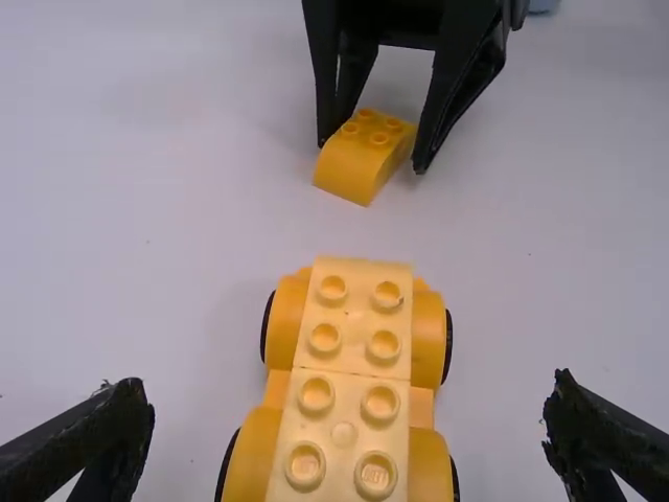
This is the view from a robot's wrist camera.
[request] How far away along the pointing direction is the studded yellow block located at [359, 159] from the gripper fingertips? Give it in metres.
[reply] 0.126 m
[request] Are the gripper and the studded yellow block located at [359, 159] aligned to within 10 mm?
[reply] Nope
